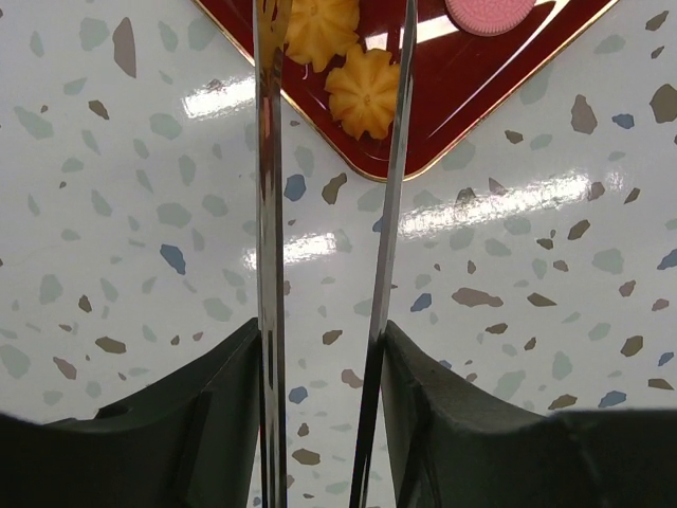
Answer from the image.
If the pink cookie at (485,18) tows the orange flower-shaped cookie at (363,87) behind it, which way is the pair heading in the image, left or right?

Right

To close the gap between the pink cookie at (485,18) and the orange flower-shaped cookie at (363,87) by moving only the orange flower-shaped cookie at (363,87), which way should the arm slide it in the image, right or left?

Right

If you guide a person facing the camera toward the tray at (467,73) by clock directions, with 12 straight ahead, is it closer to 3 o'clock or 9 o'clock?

9 o'clock

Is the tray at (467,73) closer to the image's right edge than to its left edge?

Yes

